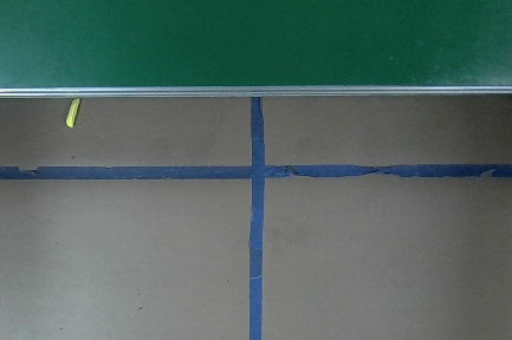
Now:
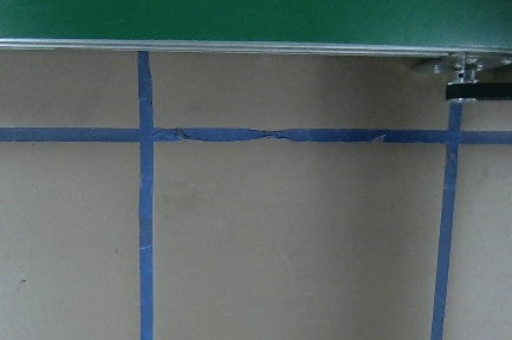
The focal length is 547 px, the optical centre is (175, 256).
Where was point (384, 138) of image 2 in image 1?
[493, 173]
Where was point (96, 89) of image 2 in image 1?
[212, 130]
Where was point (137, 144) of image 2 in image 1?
[249, 181]
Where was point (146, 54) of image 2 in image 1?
[258, 99]
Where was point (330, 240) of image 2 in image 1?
[438, 272]
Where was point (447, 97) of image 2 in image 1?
out of view
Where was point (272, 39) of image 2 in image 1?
[389, 82]
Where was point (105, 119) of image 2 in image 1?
[220, 158]
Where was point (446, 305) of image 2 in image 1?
out of view
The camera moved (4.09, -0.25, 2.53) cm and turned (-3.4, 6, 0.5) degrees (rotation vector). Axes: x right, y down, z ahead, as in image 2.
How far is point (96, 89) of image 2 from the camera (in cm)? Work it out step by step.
Match in image 1: (212, 130)
Lens distortion: small
Corrected for the turn = (212, 130) rotated by (3.4, -6, -0.5) degrees = (154, 95)
Parallax in x = 154 − 96 = 58 px
Pixels from centre = 154 − 175 = -21 px
Depth = (focal length × move right − pixels from centre × move ahead) ÷ parallax = (547 × 4.09 − (-21) × 2.53) ÷ 58 = (2237.23 − (-53.13)) ÷ 58 = 2290.36 ÷ 58 = 39.5 cm
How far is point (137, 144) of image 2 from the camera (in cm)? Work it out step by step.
Match in image 1: (249, 181)
Lens distortion: small
Corrected for the turn = (249, 181) rotated by (3.4, -6, -0.5) degrees = (191, 148)
Parallax in x = 191 − 137 = 54 px
Pixels from centre = 191 − 175 = 16 px
Depth = (focal length × move right − pixels from centre × move ahead) ÷ parallax = (547 × 4.09 − 16 × 2.53) ÷ 54 = (2237.23 − 40.48) ÷ 54 = 2196.75 ÷ 54 = 40.7 cm
